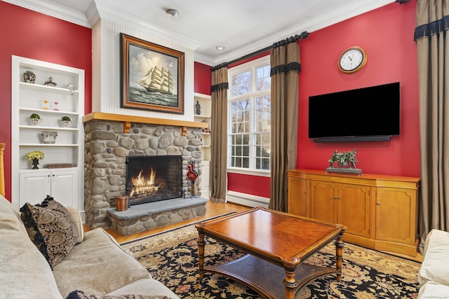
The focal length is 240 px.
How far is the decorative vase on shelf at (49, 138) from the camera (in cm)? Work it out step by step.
Edge pixels: (40, 134), (58, 134)
Real size ≈ 24.8 cm
Apparent size = 58 - 40 = 18 px
Distance = focal length × real size / apparent size = 240 × 24.8 / 18 = 330.7 cm
